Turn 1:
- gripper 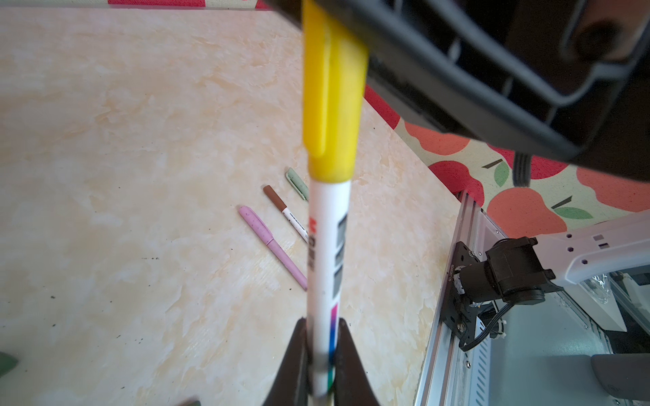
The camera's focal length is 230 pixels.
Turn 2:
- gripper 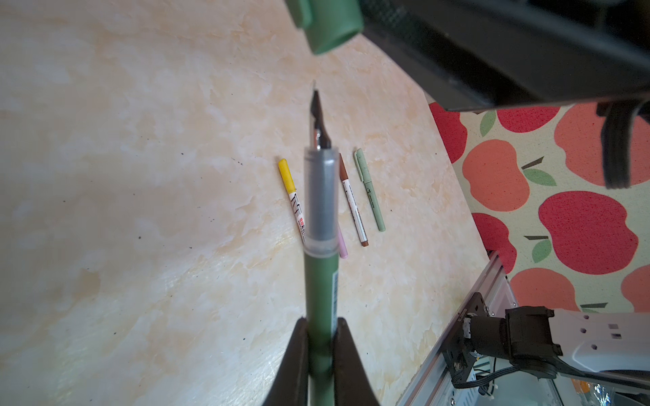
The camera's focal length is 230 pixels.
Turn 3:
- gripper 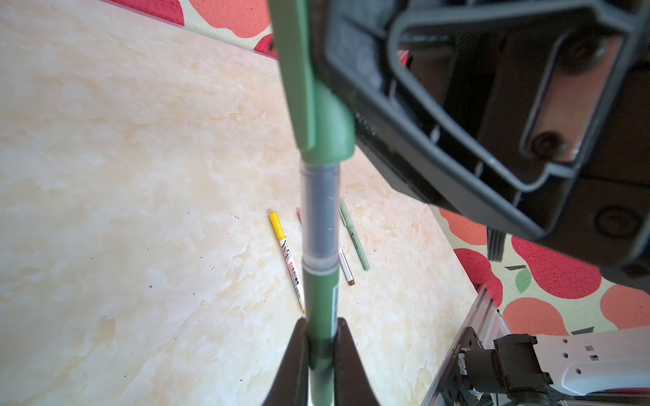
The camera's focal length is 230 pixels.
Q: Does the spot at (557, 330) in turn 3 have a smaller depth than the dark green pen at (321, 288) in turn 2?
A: No
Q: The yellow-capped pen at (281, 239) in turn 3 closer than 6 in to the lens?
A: No
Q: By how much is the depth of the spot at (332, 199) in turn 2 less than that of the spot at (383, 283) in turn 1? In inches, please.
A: 11.9 in
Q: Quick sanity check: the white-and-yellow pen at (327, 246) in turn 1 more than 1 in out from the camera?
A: Yes
